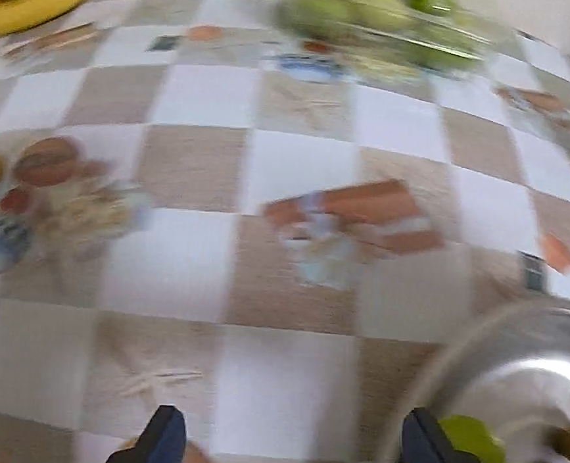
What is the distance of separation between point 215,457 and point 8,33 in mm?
427

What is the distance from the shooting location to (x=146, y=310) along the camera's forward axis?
19.1cm

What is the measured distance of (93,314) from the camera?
0.187 metres

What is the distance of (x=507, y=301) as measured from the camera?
0.212 m

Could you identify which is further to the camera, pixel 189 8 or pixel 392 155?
pixel 189 8

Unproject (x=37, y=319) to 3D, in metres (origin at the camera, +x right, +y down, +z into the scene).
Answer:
(-0.132, 0.041, 0.182)

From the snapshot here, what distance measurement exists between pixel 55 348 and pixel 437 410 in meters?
0.194

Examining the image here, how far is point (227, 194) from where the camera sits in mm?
227

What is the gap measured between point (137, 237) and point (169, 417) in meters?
0.133

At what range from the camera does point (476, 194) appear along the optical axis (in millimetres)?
248

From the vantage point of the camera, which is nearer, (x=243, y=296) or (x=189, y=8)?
(x=243, y=296)

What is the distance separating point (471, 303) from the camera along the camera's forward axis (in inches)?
8.23

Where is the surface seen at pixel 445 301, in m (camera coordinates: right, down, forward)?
(0.089, 0.036, 0.208)

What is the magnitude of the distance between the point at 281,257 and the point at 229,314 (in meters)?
0.041

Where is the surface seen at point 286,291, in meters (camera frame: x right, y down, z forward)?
(0.001, 0.030, 0.203)

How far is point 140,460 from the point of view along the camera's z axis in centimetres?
7.7

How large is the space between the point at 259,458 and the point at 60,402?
0.336 ft

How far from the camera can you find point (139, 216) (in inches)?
8.49

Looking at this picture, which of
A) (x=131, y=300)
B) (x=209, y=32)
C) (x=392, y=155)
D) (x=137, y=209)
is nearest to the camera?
(x=131, y=300)

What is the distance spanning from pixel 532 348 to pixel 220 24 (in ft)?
1.088

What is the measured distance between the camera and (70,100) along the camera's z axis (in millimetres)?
257

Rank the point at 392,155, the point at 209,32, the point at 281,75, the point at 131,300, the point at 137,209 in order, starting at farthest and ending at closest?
the point at 209,32 > the point at 281,75 > the point at 392,155 > the point at 137,209 > the point at 131,300

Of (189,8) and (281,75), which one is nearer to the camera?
(281,75)
